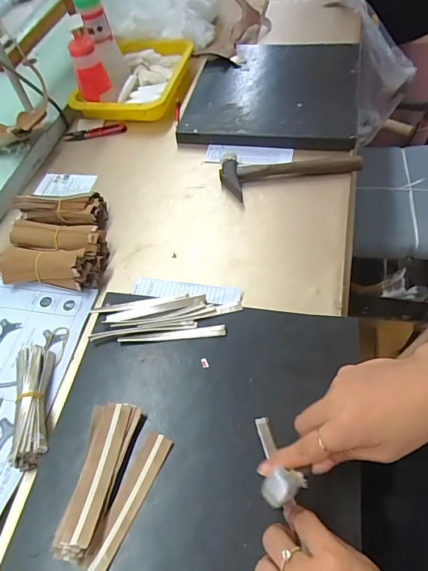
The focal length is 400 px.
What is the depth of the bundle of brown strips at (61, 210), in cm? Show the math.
Opposite edges: (14, 203), (108, 212)
Physical size ≈ 13.9 cm
Size in the image = sqrt((108 - 14)^2 + (212 - 203)^2) = 94 px
Depth = focal length * physical size / size in the image = 400 * 13.9 / 94 = 59.1 cm
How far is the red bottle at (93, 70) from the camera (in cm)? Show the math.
Opposite edges: (77, 29), (99, 102)
Physical size ≈ 13.7 cm
Size in the image = sqrt((99 - 77)^2 + (102 - 29)^2) = 76 px
Depth = focal length * physical size / size in the image = 400 * 13.7 / 76 = 72.1 cm
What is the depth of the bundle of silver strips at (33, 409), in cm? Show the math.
Opposite edges: (36, 345), (25, 471)
Physical size ≈ 13.9 cm
Size in the image = sqrt((36 - 25)^2 + (471 - 345)^2) = 126 px
Depth = focal length * physical size / size in the image = 400 * 13.9 / 126 = 44.1 cm
